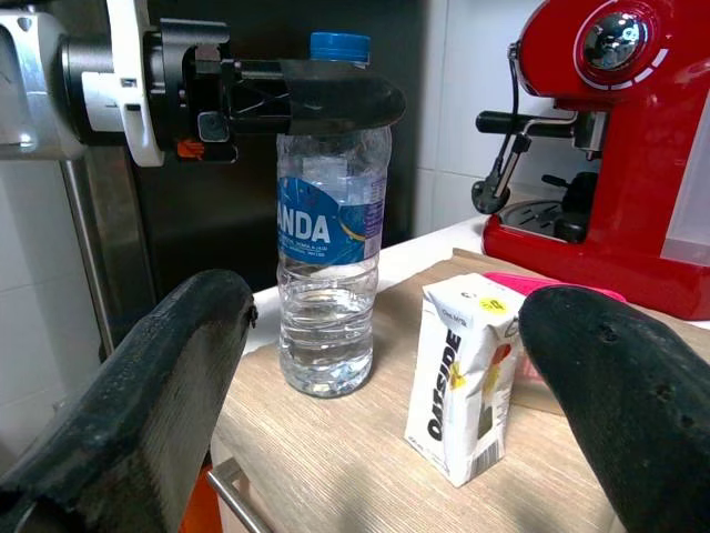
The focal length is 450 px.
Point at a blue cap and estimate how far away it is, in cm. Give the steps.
Position in the image: (336, 47)
Edge pixels: (311, 45), (369, 49)
Apparent size = sqrt((369 - 311)^2 + (49 - 45)^2) = 58 px
Actual size ≈ 2.9 cm
Distance from the camera = focal length * actual size / apparent size = 450 * 2.9 / 58 = 22.5 cm
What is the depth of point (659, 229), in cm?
38.4
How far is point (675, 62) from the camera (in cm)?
35.1
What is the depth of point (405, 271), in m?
0.479
